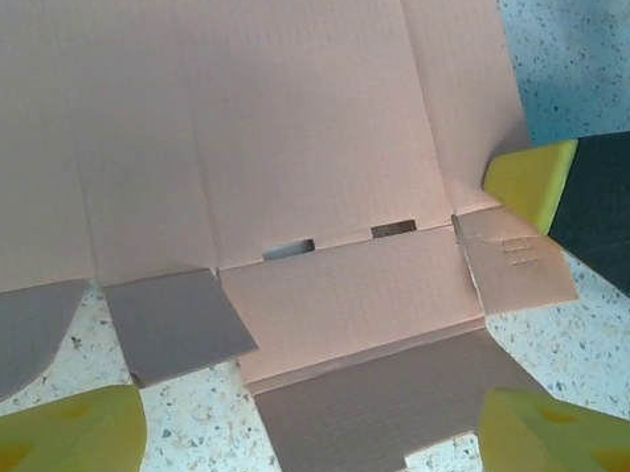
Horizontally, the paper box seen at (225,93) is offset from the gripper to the left.
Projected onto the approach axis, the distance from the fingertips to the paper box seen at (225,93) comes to 13 centimeters.
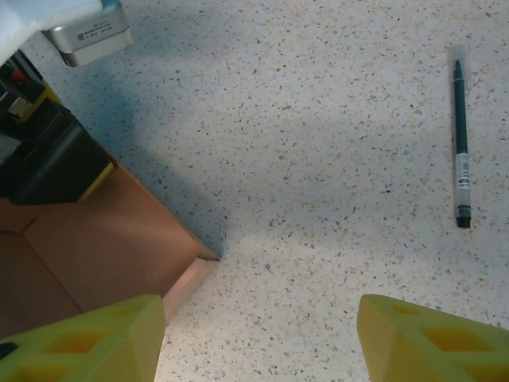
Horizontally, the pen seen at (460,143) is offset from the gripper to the right.
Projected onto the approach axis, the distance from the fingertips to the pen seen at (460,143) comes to 15 centimeters.
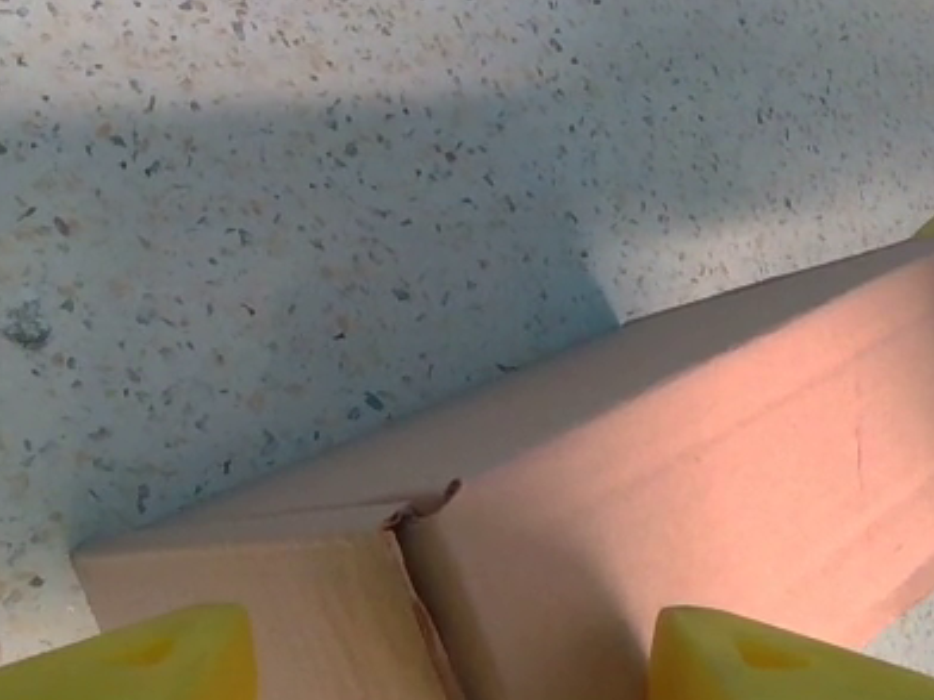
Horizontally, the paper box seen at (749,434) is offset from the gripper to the right.
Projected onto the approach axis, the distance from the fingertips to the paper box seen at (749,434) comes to 3 centimeters.
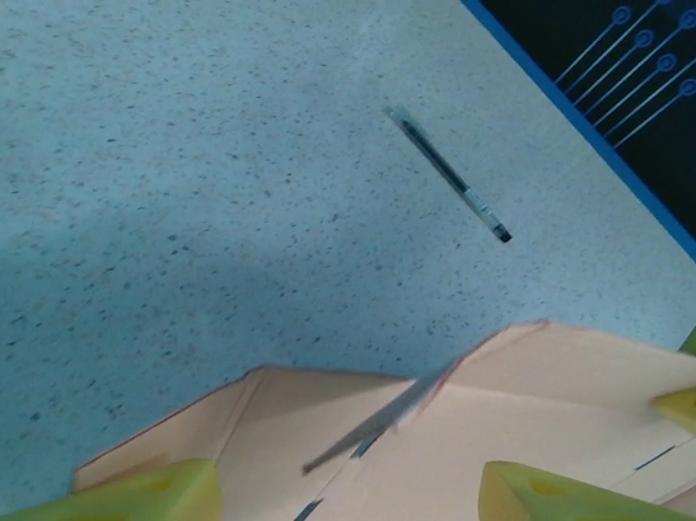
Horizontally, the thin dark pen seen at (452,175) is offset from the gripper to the right.
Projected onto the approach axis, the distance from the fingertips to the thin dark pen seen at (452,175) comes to 34 centimeters.
